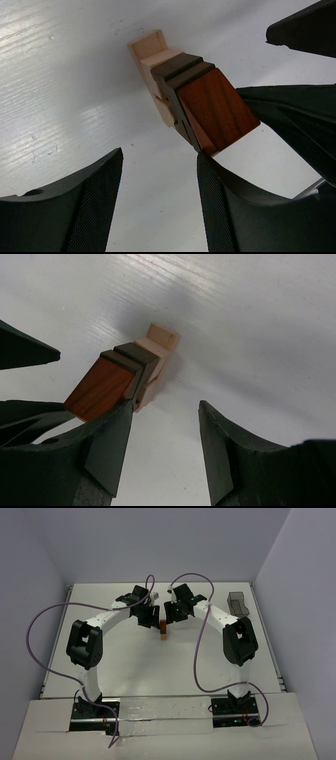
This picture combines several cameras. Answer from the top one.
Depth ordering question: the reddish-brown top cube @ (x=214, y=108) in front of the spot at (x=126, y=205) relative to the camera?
yes
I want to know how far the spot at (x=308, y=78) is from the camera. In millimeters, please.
291 mm
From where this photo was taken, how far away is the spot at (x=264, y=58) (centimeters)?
24.9 cm
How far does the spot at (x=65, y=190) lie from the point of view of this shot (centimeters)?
7.6 cm
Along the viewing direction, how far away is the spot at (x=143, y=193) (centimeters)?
26.2 cm
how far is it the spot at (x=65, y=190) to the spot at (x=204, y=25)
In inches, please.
7.5 in
